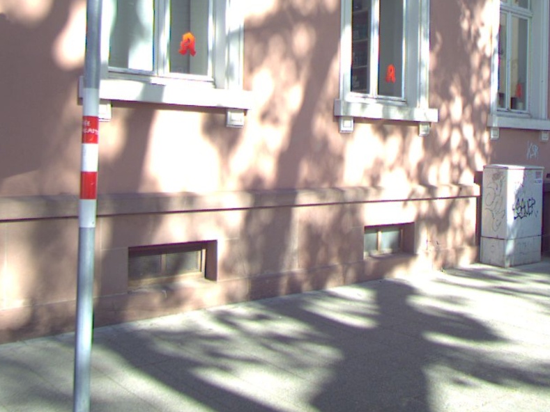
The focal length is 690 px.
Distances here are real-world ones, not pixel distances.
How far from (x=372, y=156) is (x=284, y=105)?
47.5 inches

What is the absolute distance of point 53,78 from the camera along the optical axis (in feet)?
14.8

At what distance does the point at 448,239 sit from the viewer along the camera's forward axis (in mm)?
7436

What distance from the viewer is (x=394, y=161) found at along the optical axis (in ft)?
22.4

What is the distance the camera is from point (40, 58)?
4463mm

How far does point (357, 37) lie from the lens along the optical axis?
7.68m

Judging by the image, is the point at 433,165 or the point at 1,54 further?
the point at 433,165

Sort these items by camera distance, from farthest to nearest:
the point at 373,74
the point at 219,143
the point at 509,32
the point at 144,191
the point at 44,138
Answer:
1. the point at 509,32
2. the point at 373,74
3. the point at 219,143
4. the point at 144,191
5. the point at 44,138

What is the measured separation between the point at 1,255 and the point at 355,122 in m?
3.40

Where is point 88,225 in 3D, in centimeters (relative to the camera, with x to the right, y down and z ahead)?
(-125, 12, 466)

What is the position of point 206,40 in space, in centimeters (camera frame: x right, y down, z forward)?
(-56, -131, 562)

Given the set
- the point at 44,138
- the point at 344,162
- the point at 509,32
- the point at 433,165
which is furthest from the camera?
the point at 509,32

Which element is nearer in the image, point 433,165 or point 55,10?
point 55,10

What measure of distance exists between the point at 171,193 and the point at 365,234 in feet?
8.04

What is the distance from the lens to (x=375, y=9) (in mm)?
6780

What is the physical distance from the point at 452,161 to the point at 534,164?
1066mm

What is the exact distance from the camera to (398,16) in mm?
7228

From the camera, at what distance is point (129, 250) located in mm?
4883

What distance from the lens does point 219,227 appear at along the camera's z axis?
5389mm

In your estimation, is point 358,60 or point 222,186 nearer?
point 222,186

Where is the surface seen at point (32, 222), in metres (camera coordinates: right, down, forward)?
(-1.55, 0.10, 4.44)

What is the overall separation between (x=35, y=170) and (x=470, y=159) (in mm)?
4955

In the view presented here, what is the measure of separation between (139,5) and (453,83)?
3581 mm
